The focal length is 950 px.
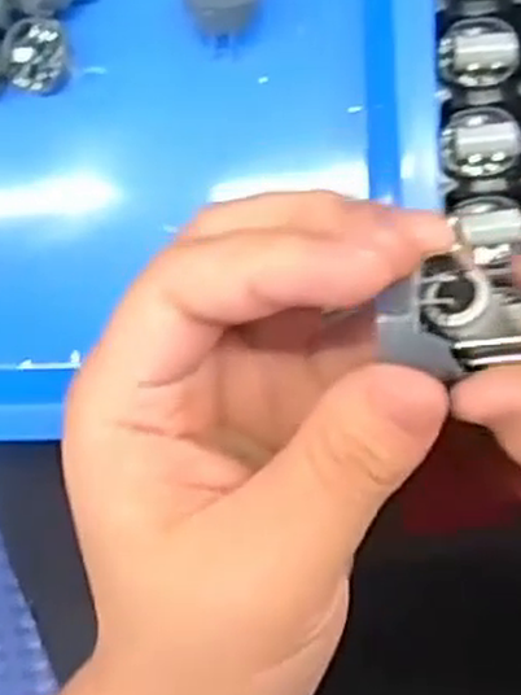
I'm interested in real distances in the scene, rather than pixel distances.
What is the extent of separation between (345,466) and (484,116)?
7.92 inches

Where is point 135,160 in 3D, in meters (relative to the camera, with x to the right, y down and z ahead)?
(-0.052, -0.077, 0.385)

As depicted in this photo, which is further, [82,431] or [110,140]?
[110,140]

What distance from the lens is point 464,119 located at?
13.75 inches

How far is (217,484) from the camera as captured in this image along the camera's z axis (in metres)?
0.20

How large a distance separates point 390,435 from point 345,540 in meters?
0.02

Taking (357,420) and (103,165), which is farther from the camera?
(103,165)

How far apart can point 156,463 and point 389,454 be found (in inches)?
1.95

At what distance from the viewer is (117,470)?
206 mm

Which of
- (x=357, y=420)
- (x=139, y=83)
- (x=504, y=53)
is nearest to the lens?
(x=357, y=420)

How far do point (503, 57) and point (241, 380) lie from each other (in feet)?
0.58

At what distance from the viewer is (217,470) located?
0.20 metres

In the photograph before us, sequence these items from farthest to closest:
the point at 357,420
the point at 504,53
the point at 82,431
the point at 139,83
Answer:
the point at 139,83
the point at 504,53
the point at 82,431
the point at 357,420

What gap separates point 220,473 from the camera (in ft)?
0.67

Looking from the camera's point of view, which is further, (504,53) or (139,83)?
(139,83)

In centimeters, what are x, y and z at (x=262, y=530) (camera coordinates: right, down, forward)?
(0.0, 3.7, 19.4)

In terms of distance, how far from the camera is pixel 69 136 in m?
0.38

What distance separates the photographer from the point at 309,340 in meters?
0.23

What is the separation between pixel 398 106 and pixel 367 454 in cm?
18.2

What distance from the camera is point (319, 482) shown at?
0.628 ft

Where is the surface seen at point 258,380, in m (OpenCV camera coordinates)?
(-0.001, 0.008, 0.226)

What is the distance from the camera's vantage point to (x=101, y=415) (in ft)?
0.68

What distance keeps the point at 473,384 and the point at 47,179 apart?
246mm
